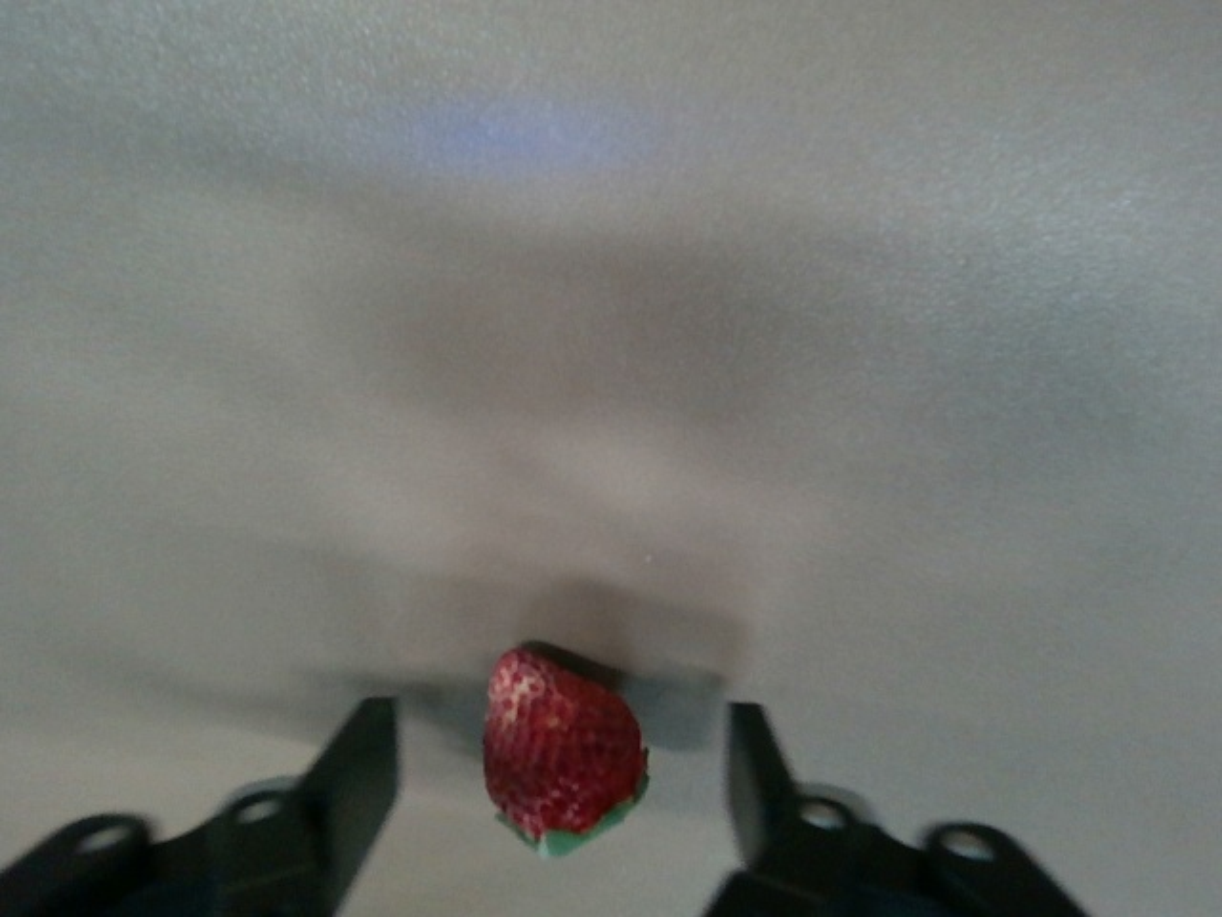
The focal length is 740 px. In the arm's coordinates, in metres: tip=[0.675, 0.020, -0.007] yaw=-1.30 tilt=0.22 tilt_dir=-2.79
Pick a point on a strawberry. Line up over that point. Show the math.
Strawberry: pixel (566, 753)
Going straight down, the gripper lands at: (567, 730)
Offset right in the picture ≈ 0.001 m
Offset up in the picture ≈ 0.016 m (measured parallel to the ground, though from here the point appears below the landing spot)
Picture right, in the arm's axes = (cos(yaw), sin(yaw)) = (cos(-1.30), sin(-1.30)) = (0.267, -0.964)
Picture up, in the arm's axes = (-sin(yaw), cos(yaw)) = (0.964, 0.267)
Move = offset right * picture right + offset up * picture up = 0.001 * (0.267, -0.964) + 0.016 * (0.964, 0.267) = (0.016, 0.003) m
New position = tip + move = (0.675, 0.020) + (0.016, 0.003) = (0.691, 0.023) m
Length of the move = sqrt(0.016^2 + 0.003^2) = 0.016 m
Already lined up (within 0.02 m)? 0.016 < 0.02, so yes
